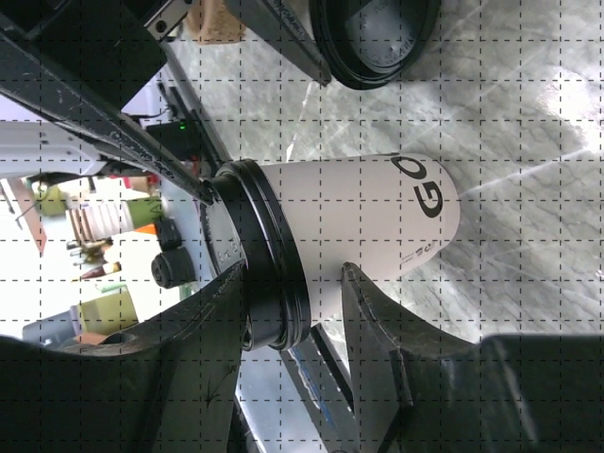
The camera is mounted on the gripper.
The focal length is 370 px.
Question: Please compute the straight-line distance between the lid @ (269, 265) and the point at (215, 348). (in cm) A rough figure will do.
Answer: 5 cm

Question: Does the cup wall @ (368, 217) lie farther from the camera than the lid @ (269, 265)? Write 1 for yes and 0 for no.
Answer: 1

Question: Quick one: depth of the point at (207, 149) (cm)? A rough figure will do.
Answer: 53 cm

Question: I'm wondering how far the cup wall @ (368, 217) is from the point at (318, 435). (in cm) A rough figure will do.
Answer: 40 cm

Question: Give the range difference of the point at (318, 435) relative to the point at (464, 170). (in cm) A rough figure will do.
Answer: 27 cm

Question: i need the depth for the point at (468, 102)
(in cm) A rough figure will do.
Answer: 18 cm

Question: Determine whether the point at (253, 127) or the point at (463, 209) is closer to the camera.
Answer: The point at (463, 209)

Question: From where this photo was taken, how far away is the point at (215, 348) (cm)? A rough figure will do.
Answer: 9 cm

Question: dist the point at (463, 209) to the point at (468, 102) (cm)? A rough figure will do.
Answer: 5 cm

